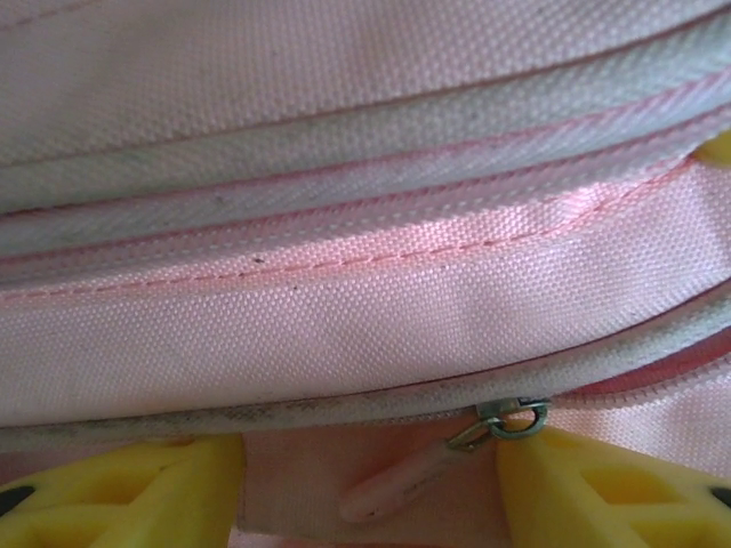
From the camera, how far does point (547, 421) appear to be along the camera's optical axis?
85 mm

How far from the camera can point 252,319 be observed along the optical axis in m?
0.07

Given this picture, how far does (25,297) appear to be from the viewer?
66 mm

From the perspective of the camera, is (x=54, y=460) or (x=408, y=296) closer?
(x=408, y=296)

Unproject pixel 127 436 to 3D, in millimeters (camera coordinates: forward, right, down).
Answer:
(76, -40, 27)

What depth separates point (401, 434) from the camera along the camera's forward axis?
0.299 feet

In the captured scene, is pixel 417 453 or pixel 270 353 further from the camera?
pixel 417 453

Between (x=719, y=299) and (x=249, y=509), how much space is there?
94 millimetres

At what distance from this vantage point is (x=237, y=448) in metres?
0.09

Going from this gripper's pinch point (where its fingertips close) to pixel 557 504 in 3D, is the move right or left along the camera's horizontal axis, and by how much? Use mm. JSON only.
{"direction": "right", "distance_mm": 28}

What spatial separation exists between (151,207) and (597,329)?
0.219ft

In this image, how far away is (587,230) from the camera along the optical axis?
6.6 centimetres

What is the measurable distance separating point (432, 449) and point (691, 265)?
54mm

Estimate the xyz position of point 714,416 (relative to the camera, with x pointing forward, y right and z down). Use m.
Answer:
(0.086, 0.067, 0.027)

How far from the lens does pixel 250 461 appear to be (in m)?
0.09

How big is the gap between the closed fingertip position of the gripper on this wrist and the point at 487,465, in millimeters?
25

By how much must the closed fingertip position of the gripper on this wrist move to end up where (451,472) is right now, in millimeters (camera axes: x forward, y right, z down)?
(1, 17, 7)

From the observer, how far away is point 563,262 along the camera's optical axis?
0.07 meters

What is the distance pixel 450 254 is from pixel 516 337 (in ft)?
0.06

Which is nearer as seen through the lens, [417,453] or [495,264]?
[495,264]

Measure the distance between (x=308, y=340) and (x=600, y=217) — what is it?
47 mm

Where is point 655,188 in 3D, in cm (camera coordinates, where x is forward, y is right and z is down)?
(6.6, 4.3, -1.3)

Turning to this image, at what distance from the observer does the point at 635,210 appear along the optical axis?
6.6cm

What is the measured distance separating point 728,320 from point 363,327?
0.181 ft
